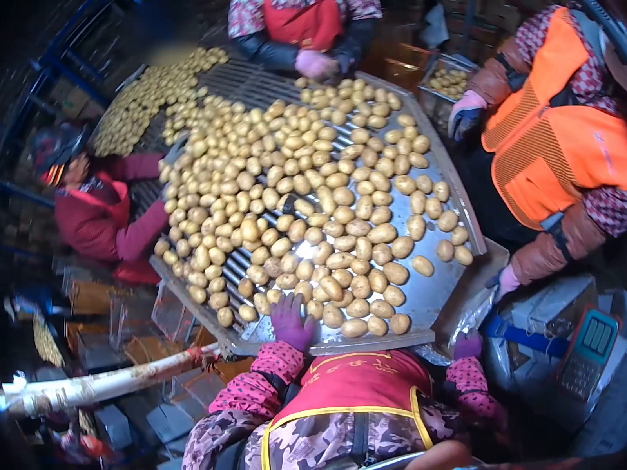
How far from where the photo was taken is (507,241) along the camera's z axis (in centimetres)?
69.3

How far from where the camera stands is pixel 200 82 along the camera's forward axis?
0.901 metres

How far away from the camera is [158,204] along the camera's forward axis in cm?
66.3

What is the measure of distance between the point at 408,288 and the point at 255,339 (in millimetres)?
463

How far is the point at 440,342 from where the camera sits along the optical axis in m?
0.728

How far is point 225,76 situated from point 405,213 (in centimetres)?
98.6

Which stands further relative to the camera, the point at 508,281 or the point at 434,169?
the point at 434,169

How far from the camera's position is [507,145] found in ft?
1.390

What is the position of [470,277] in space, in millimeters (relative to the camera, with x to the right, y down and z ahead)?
(572, 157, 739)

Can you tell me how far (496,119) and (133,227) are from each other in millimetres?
1127

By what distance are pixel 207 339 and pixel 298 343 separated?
1.647 feet

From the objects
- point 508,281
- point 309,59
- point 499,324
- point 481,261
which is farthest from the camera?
point 499,324

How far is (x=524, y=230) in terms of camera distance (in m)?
0.536

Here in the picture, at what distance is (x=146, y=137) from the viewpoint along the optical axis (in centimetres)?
90.2

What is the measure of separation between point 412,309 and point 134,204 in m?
1.064

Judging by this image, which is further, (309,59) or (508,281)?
(309,59)

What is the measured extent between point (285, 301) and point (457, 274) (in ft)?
1.528

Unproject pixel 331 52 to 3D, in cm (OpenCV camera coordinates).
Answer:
(5.5, -66.3, 69.0)

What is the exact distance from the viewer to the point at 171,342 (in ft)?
2.750

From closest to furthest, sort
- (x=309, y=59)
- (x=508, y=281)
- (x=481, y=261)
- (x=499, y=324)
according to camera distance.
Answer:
(x=508, y=281)
(x=309, y=59)
(x=481, y=261)
(x=499, y=324)

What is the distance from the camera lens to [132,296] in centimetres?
158.8

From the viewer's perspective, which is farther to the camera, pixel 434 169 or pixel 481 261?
pixel 481 261

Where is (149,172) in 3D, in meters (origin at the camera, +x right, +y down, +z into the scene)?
(-0.663, -0.250, 0.785)
